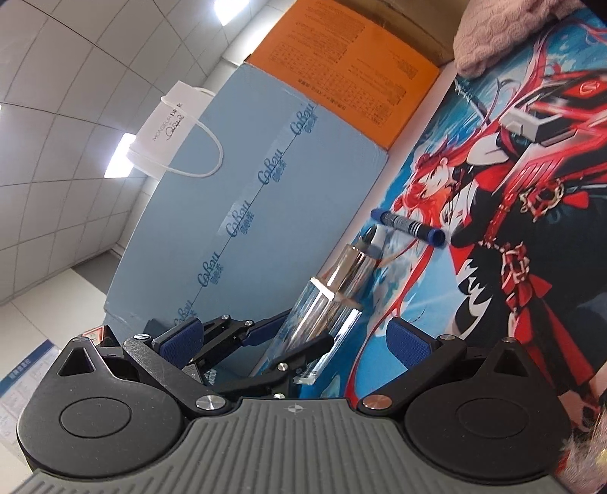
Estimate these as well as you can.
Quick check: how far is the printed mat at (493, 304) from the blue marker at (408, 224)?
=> About 4.7 inches
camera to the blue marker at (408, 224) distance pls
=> About 8.9 inches
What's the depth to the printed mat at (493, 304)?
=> About 4.6 inches
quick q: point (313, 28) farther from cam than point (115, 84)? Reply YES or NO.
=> NO
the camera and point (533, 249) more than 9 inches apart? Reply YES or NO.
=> NO
